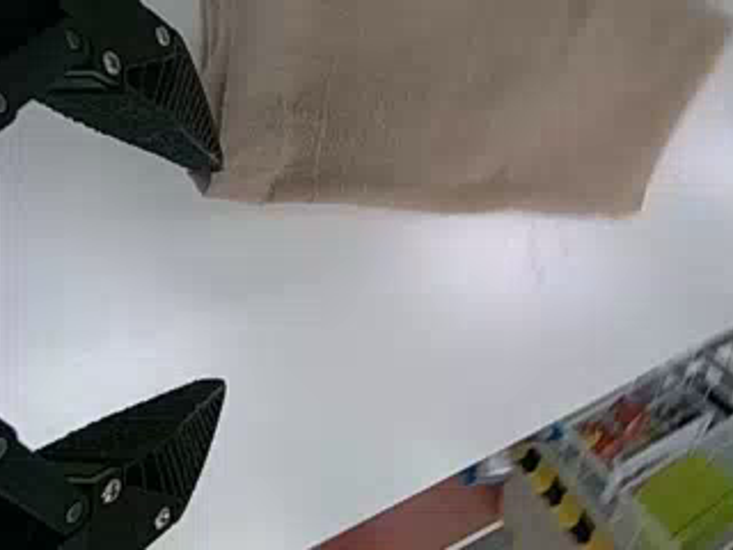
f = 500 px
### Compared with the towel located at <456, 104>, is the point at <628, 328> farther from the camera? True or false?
True.

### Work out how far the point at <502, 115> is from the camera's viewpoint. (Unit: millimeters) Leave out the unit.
341

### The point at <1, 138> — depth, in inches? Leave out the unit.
10.0

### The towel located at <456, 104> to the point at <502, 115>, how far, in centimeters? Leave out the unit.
3.9

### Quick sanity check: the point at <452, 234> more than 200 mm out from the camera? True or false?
True.

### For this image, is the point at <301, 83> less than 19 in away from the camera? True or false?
True.

